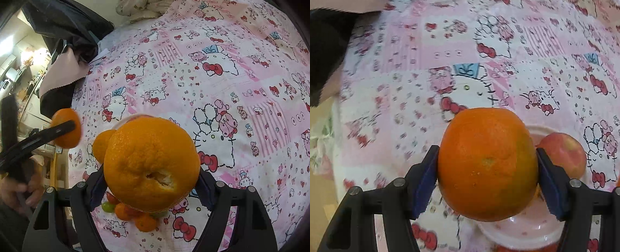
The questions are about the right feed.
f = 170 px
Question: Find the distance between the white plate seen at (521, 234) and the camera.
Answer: 204 millimetres

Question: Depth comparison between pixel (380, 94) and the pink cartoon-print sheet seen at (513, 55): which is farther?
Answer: the pink cartoon-print sheet seen at (513, 55)

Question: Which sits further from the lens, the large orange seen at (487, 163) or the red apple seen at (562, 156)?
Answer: the red apple

